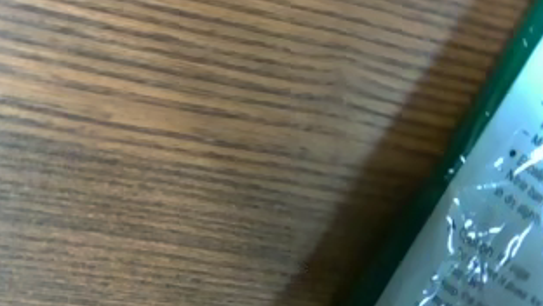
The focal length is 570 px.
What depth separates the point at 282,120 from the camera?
0.12m

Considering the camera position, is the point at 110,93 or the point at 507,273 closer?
the point at 110,93

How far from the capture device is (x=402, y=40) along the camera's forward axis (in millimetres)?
127

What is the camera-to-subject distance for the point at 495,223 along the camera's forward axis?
131mm

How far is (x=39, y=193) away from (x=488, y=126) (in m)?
0.10

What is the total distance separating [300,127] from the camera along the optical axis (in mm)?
123

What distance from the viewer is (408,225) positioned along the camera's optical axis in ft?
0.44

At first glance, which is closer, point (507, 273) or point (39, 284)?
point (39, 284)

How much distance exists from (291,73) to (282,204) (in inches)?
1.10

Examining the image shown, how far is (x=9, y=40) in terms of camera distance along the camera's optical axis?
0.333 ft

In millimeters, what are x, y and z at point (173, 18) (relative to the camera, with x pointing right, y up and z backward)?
(-19, 26, -110)

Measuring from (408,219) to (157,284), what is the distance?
5.8cm

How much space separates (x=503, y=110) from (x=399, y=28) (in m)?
0.03

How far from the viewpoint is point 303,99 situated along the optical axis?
0.12 m

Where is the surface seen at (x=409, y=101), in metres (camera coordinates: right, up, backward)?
(0.029, 0.011, -0.130)

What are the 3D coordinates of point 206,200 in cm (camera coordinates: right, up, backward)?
(-1.4, -1.0, -11.9)

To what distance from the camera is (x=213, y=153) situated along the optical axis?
11.8 centimetres

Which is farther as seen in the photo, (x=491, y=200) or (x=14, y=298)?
(x=491, y=200)

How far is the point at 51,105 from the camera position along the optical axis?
0.11m

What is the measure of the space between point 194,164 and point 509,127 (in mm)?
67

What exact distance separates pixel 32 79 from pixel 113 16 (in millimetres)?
20
